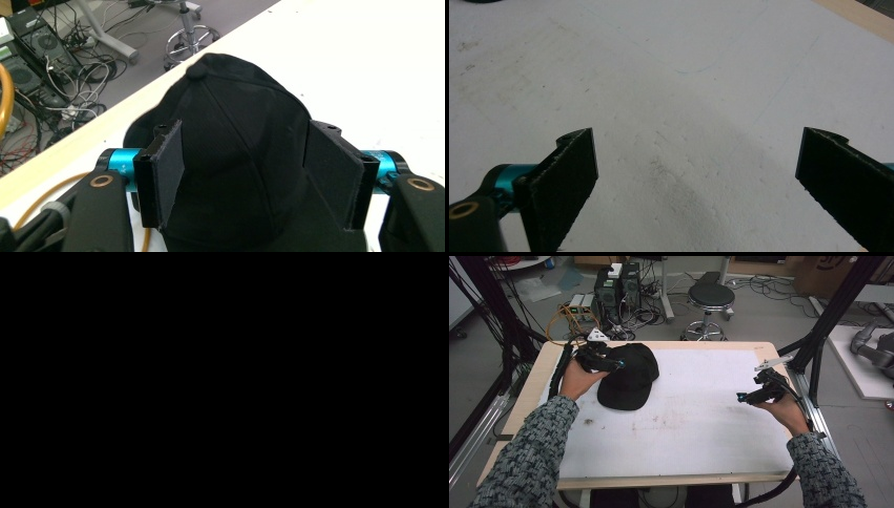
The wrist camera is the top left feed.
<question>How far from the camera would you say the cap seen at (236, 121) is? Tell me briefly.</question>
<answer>0.149 m, roughly.</answer>
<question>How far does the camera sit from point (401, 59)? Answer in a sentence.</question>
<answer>The depth is 0.328 m.</answer>
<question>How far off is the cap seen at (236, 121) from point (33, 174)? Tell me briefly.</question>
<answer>Around 0.319 m.</answer>
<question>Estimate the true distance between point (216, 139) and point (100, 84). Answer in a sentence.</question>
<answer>I'd say 1.412 m.</answer>
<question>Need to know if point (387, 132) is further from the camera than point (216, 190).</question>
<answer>yes</answer>
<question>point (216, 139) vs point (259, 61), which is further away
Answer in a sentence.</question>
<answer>Point (259, 61) is further away.</answer>
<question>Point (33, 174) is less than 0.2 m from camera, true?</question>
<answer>no</answer>
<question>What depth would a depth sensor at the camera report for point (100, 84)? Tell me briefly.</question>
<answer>Looks like 1.335 m.</answer>
